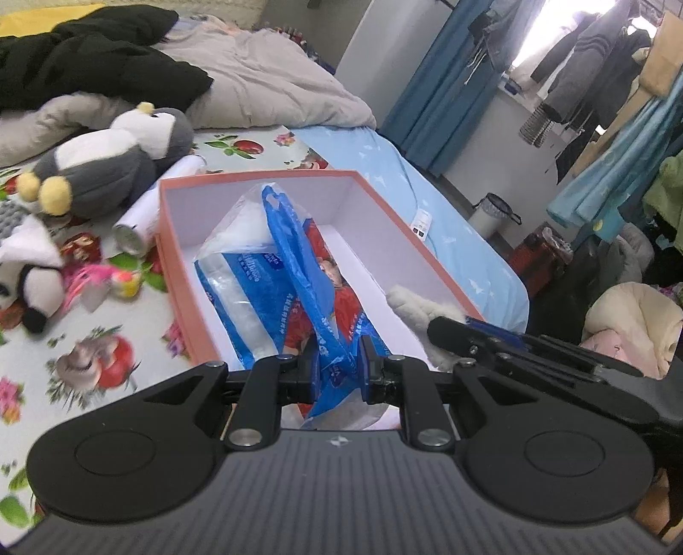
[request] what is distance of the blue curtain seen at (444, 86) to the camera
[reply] Maybe 1964 mm.
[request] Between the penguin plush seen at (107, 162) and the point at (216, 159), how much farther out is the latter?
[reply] The point at (216, 159) is farther by 249 mm.
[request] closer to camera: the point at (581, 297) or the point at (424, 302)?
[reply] The point at (424, 302).
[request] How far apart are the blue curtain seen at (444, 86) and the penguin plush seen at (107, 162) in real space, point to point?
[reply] They're about 2289 mm apart.
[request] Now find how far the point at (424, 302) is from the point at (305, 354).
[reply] It's about 110 mm.
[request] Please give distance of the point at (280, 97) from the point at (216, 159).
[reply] Approximately 295 mm.
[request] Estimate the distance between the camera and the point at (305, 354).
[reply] The camera is 111 mm from the point at (305, 354).
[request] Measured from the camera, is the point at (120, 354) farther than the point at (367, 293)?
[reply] no
